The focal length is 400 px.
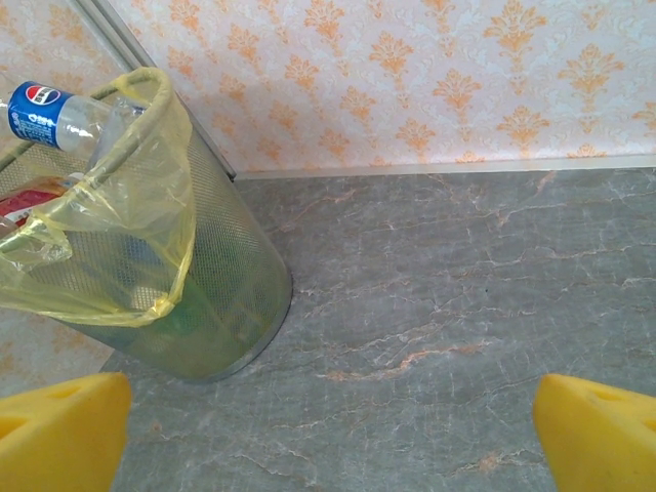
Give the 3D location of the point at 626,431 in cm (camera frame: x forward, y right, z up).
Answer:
(6.6, 4.9, -3.1)

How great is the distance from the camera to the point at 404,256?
490 millimetres

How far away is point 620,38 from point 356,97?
308mm

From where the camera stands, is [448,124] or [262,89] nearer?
[448,124]

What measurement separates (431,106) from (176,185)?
362mm

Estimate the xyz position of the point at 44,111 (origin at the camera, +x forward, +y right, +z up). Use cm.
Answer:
(36.5, -26.5, 12.1)

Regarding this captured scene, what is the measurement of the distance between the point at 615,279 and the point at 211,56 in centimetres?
60.9

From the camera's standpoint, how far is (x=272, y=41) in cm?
55.4

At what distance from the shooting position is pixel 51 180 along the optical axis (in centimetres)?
42.0

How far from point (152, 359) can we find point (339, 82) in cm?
42.8

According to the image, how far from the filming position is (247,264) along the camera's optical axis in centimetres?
41.5

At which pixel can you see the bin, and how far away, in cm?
(205,256), 35.9 cm

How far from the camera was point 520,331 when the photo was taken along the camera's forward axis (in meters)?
0.376

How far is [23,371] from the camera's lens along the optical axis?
22.60 inches

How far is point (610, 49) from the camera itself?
401 mm

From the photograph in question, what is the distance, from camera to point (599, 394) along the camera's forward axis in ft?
0.261

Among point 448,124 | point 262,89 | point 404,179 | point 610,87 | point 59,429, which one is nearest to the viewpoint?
point 59,429

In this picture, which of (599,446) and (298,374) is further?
(298,374)
